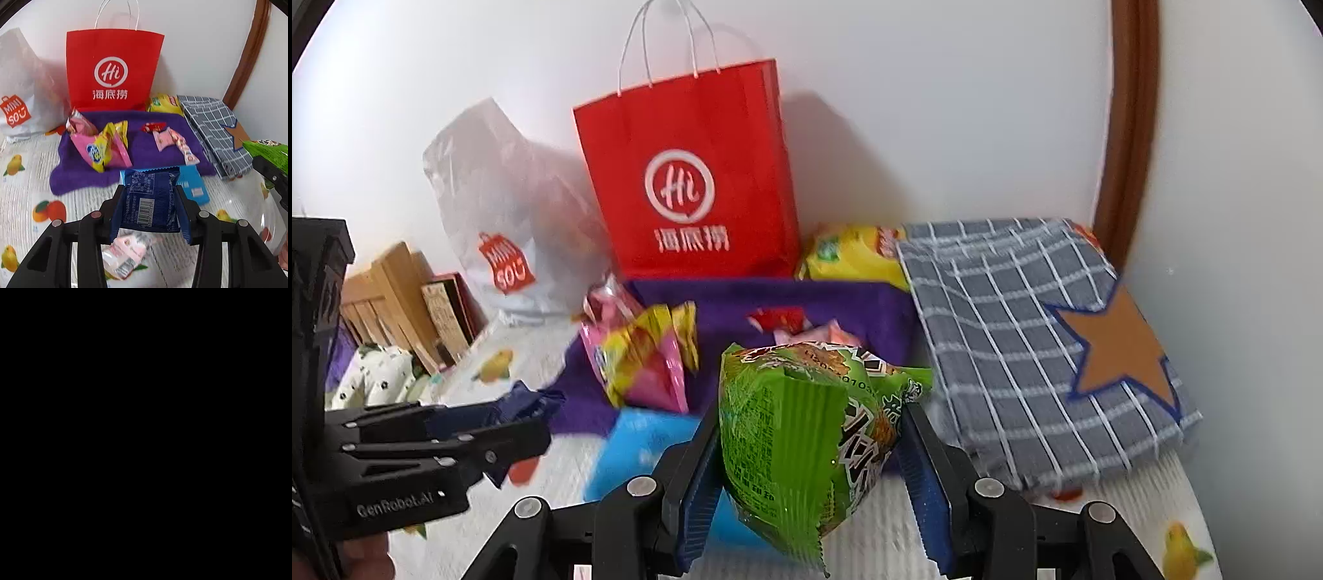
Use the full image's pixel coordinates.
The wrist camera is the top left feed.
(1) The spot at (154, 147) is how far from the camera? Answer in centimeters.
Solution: 35.5
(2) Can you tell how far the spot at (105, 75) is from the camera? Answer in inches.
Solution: 11.9
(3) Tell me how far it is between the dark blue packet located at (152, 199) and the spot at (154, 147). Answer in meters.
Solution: 0.261
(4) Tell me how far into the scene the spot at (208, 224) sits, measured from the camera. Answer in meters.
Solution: 0.057
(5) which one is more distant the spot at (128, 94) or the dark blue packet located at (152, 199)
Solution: spot at (128, 94)
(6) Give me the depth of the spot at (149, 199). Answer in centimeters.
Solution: 9.7
